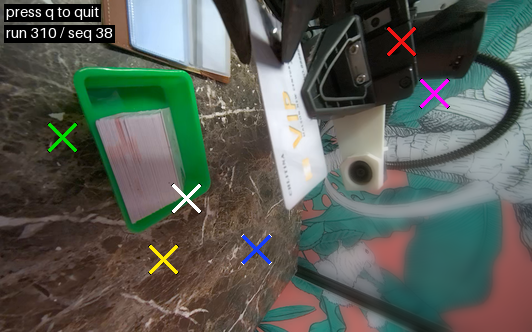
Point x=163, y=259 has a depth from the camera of 9 inches.
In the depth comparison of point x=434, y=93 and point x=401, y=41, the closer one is point x=401, y=41.
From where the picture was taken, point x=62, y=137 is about 6 inches away.
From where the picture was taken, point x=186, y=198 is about 8 inches away.
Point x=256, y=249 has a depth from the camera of 17 inches.
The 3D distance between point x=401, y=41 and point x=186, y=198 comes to 9 inches.
